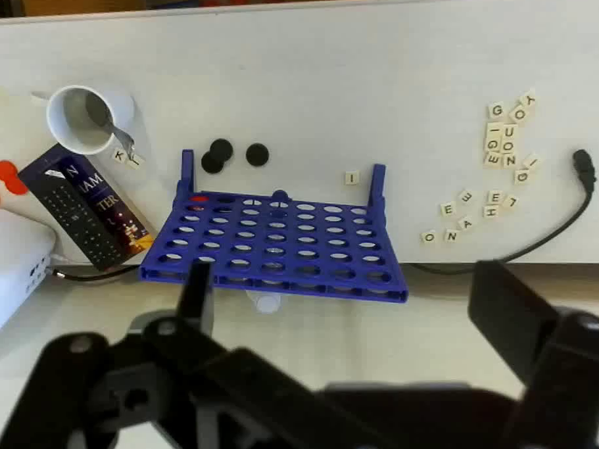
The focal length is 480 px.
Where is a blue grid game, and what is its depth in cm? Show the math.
Location: (278, 242)
Endpoints: (168, 217), (388, 233)
Span in the image = sqrt((388 - 168)^2 + (233 - 217)^2) = 221 px
Real span: about 25.8 cm
Distance = focal length * real span / span in the image = 480 * 25.8 / 221 = 56.0 cm
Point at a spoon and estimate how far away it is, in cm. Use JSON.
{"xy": [114, 129], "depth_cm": 55.4}
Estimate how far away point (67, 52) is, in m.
0.630
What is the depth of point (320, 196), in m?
0.685
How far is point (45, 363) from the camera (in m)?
0.102
